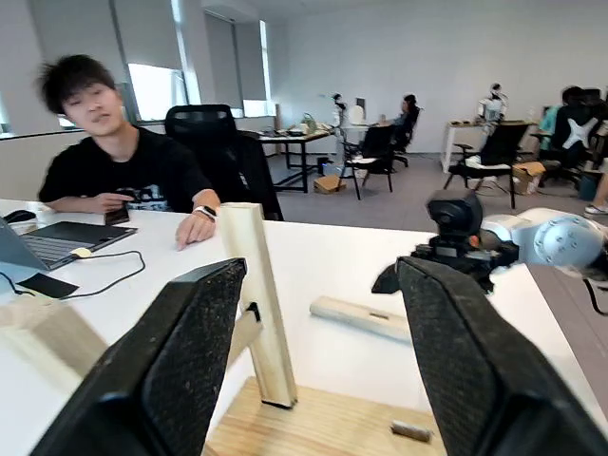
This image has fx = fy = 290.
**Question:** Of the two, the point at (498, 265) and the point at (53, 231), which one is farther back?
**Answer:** The point at (53, 231).

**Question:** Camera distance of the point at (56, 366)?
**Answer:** Roughly 12 centimetres.

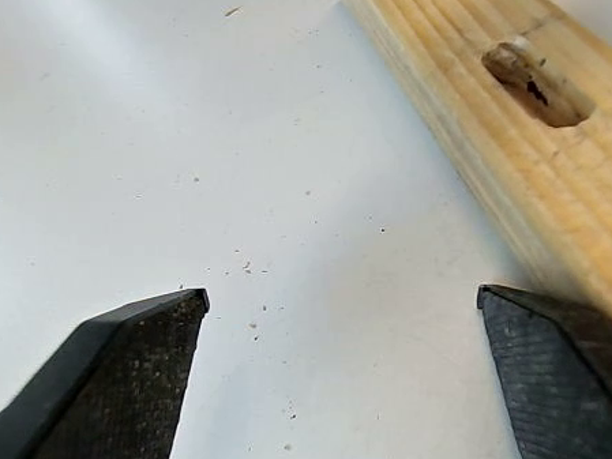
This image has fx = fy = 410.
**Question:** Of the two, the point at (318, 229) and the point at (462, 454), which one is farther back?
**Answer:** The point at (318, 229).

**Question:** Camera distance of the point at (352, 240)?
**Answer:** Roughly 12 centimetres.

